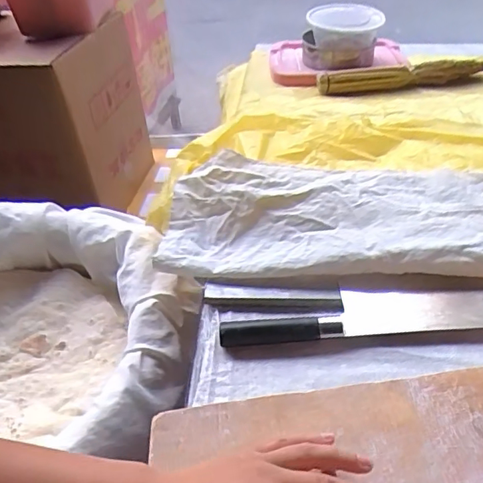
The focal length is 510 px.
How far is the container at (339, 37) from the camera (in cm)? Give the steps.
Endpoints: (305, 19), (386, 19)
Physical size ~ 15.7 cm
Size in the image = 386 - 305 = 81 px
Distance from the camera = focal length * physical size / size in the image = 510 * 15.7 / 81 = 98.9 cm
